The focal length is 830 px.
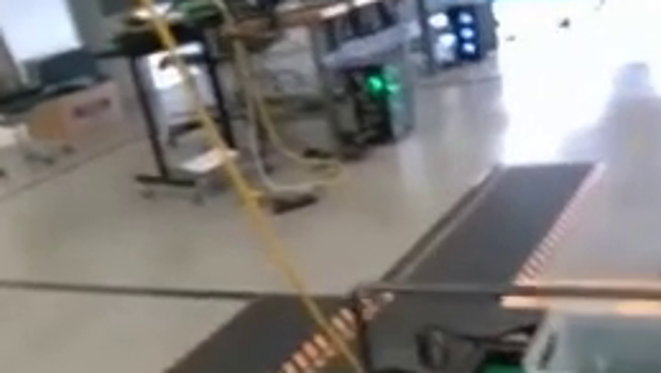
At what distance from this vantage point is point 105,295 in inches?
130.85

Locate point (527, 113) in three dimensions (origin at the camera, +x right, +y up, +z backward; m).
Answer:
(1.092, 0.396, -4.648)

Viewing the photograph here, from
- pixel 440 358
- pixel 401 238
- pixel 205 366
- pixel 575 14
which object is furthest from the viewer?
pixel 575 14

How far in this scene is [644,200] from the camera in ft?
10.194

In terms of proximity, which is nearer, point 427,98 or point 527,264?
point 527,264

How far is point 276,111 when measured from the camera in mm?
4874

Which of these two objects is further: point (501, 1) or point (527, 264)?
point (501, 1)

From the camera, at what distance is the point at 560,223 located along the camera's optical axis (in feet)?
10.093

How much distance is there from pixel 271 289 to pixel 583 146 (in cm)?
173.7

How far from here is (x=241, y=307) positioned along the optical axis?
292.6 cm

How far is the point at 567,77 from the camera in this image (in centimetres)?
516.7

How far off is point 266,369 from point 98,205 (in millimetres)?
2417

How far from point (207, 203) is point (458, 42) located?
1947 millimetres

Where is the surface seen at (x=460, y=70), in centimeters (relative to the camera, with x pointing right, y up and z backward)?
(83.7, 73.4, -541.1)

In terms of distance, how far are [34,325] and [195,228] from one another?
94.3 cm

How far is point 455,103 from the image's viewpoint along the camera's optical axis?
5.133m

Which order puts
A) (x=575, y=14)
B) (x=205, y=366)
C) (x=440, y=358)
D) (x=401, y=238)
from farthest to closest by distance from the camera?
(x=575, y=14) > (x=401, y=238) > (x=205, y=366) > (x=440, y=358)

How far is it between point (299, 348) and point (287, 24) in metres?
2.455

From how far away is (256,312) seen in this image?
2.877 metres

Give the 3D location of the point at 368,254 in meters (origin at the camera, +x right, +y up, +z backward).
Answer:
(0.146, -0.261, -3.140)

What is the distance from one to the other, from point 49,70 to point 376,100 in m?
2.188

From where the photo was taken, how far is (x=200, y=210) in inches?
161.84
